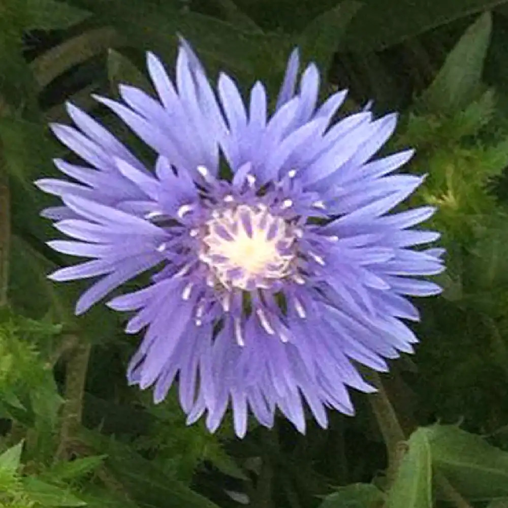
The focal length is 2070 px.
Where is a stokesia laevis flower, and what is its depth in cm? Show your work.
Location: (247, 242)
Edge pixels: (67, 108), (397, 355)
Apparent size = sqrt((397 - 67)**2 + (355 - 108)**2) = 412 px
Real size ~ 7.0 cm
Distance = focal length * real size / apparent size = 2070 * 7.0 / 412 = 35.2 cm
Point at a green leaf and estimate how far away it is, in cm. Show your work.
Location: (461, 70)
Edge pixels: (438, 112), (490, 16)
Apparent size = sqrt((490 - 438)**2 + (112 - 16)**2) = 109 px
Real size ~ 2.1 cm
Distance = focal length * real size / apparent size = 2070 * 2.1 / 109 = 39.9 cm
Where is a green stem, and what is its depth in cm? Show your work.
Location: (73, 398)
Edge pixels: (63, 458), (81, 343)
Apparent size = sqrt((81 - 63)**2 + (458 - 343)**2) = 116 px
Real size ~ 2.3 cm
Distance = focal length * real size / apparent size = 2070 * 2.3 / 116 = 41.0 cm
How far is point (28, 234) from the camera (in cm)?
42.3
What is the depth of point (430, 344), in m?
0.445
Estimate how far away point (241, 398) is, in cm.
36.5
